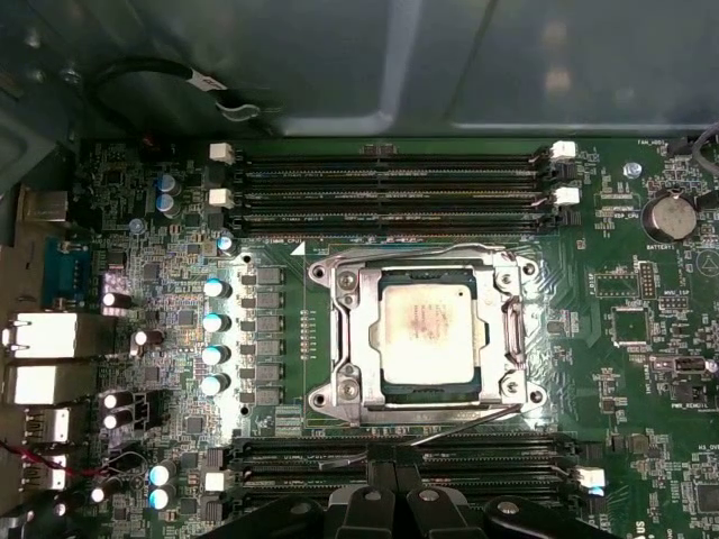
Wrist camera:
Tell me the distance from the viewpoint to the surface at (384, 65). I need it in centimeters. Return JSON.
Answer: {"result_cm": 15.9}
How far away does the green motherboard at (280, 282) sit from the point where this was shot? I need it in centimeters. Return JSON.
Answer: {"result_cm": 19.2}
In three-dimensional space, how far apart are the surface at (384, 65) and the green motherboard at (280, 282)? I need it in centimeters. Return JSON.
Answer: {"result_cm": 9.5}
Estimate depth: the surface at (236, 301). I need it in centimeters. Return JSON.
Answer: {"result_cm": 19.7}
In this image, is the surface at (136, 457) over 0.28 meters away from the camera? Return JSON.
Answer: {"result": false}
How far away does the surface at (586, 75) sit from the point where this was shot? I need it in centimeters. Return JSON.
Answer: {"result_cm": 16.2}
